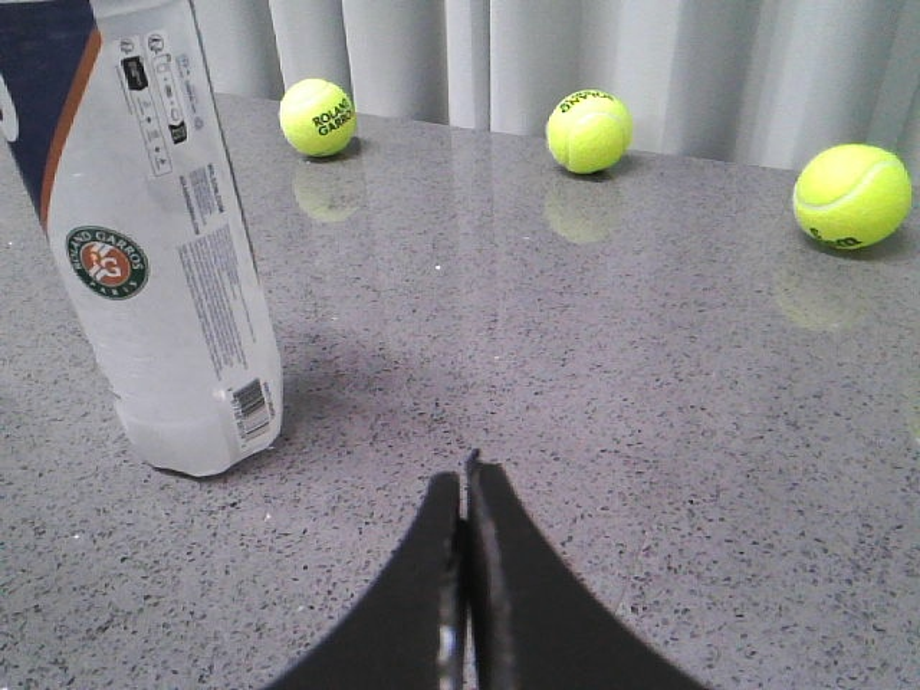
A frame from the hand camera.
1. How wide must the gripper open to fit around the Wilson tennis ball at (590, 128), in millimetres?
About 66 millimetres
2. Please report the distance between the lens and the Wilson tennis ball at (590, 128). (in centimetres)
About 56.4 centimetres
